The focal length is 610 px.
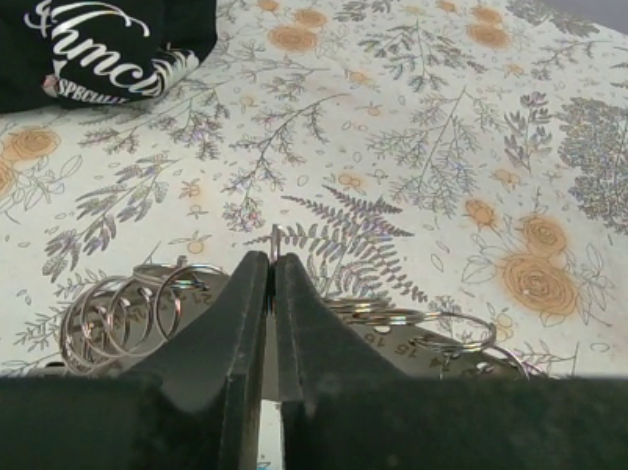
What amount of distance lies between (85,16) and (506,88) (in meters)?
0.32

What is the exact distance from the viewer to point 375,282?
12.67 inches

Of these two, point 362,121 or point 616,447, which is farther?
point 362,121

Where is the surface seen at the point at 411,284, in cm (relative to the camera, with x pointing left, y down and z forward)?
(-5.0, 2.5, 32.6)

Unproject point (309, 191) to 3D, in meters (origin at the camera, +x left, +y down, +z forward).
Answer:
(0.003, -0.026, 0.358)

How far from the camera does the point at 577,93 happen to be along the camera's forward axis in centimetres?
49.1

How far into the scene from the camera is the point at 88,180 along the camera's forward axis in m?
0.33

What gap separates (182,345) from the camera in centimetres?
9.1

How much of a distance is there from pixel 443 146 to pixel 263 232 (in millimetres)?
152

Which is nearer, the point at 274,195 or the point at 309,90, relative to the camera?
the point at 274,195

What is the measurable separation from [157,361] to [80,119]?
32.0cm

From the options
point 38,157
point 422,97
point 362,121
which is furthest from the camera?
point 422,97

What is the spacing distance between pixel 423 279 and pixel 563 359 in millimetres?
77

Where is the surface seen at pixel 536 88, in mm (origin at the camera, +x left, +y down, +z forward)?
(-177, -117, 485)

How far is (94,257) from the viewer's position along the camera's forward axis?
0.30 meters

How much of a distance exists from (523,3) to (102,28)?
429 millimetres

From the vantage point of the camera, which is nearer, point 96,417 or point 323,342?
point 96,417

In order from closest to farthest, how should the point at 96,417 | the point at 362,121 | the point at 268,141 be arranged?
the point at 96,417 → the point at 268,141 → the point at 362,121

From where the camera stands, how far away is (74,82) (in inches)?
13.69

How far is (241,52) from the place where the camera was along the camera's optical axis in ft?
1.47

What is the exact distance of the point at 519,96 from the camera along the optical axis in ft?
1.55

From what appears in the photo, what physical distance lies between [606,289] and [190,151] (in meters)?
0.25

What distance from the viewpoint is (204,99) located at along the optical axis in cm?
40.1
